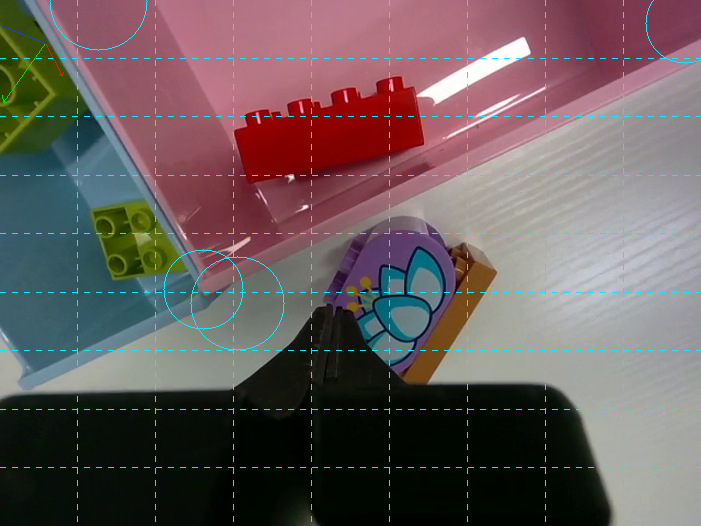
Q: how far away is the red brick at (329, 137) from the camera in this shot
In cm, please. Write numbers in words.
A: fifteen centimetres
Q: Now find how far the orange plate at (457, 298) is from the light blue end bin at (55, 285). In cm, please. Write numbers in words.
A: fifteen centimetres
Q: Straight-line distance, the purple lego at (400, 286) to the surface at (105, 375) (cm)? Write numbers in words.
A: seventeen centimetres
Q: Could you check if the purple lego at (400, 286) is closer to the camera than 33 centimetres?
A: yes
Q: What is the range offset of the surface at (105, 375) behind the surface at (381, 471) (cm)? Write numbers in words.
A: nineteen centimetres
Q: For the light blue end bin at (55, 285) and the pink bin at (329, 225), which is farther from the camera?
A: the light blue end bin
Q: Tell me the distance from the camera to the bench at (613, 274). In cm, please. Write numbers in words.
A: eighteen centimetres
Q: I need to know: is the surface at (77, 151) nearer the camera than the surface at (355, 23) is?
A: no
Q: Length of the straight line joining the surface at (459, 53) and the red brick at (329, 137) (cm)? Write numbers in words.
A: six centimetres
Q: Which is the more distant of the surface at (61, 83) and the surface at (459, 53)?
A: the surface at (459, 53)
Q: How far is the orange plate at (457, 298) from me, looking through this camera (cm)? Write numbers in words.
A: sixteen centimetres
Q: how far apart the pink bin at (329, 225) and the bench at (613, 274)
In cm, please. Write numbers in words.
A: thirteen centimetres
